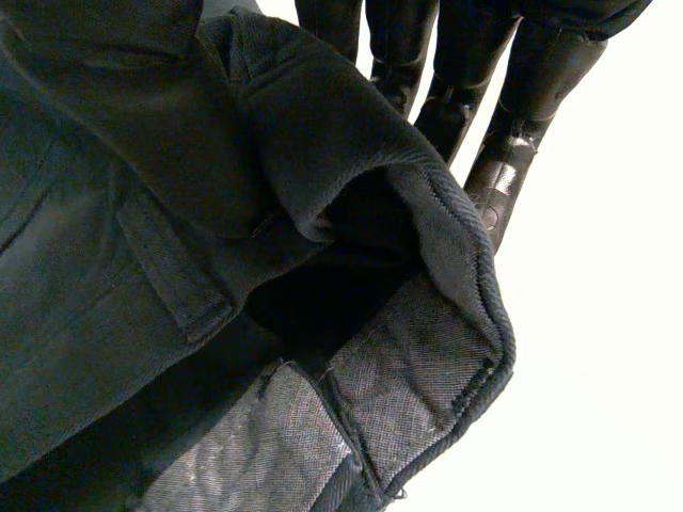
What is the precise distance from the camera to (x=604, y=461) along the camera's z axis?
57.9cm

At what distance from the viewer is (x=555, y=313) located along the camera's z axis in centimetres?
60.9

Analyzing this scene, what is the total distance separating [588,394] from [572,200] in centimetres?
27.8

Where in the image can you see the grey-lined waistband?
(416, 373)

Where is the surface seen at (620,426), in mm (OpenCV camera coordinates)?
(390, 240, 575)

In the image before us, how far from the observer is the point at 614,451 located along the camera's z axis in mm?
576

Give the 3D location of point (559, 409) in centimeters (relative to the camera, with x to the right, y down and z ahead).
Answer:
(32.0, 22.6, 60.1)

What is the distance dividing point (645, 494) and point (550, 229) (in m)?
0.38

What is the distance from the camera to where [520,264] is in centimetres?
62.7

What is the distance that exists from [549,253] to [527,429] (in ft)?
0.86

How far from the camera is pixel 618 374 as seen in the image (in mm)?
578

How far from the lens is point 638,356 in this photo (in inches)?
22.46

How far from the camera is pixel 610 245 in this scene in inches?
23.13

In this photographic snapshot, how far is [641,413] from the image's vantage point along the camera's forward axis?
56.7 cm

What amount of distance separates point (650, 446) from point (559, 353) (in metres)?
0.16
